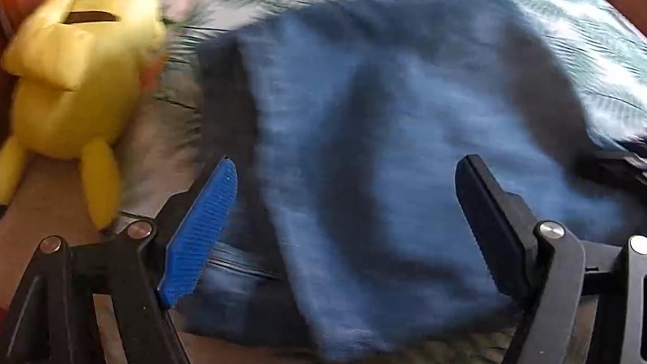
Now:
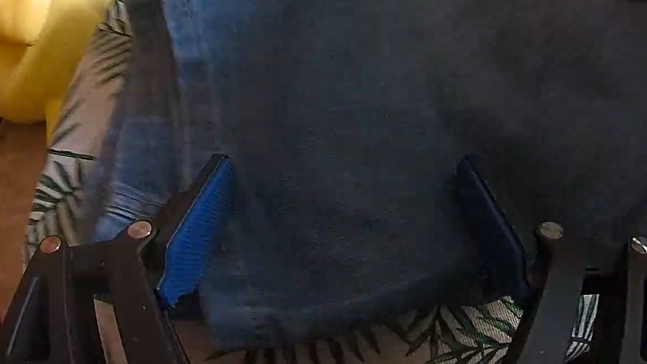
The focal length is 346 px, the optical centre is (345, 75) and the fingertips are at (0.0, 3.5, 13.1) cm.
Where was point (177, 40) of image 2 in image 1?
[257, 113]
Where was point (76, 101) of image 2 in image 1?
[145, 171]
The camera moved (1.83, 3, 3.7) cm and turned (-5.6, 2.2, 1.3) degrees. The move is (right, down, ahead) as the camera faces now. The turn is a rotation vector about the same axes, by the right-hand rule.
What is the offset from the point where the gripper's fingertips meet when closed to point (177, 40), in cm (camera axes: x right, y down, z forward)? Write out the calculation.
Same point in image 1: (257, 113)
Lens distortion: too large to triangulate
Estimated depth ≈ 14.1 cm
Right of the camera ≈ -7.5 cm
Down from the camera ≈ -1.5 cm
Offset = (right, down, depth) − fingertips = (-7.5, -1.5, 14.1) − (0.0, 3.5, 13.1) = (-7.5, -5.0, 1.0) cm
Between the fingers? no
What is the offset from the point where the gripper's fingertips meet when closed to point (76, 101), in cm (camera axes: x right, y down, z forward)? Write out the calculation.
Same point in image 1: (145, 171)
Lens distortion: too large to triangulate
Estimated depth ≈ 15.1 cm
Right of the camera ≈ -15.2 cm
Down from the camera ≈ 1.5 cm
Offset = (right, down, depth) − fingertips = (-15.2, 1.5, 15.1) − (0.0, 3.5, 13.1) = (-15.2, -2.0, 2.0) cm
Between the fingers? no
